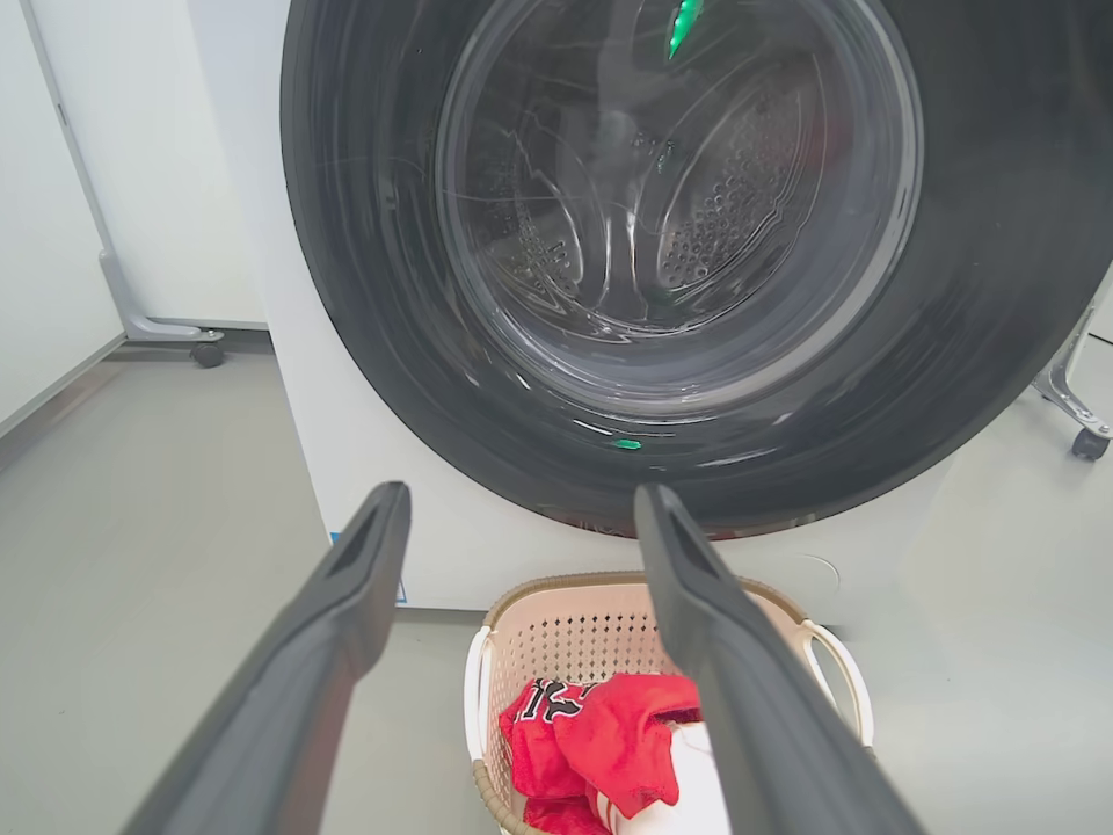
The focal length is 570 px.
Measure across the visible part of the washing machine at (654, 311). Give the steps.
True size: about 52.7 cm
Edge pixels: (267, 311), (1081, 311)
Apparent size = 1081 - 267 = 814 px
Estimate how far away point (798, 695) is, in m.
0.061
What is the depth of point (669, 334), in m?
0.470
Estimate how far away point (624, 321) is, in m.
0.473
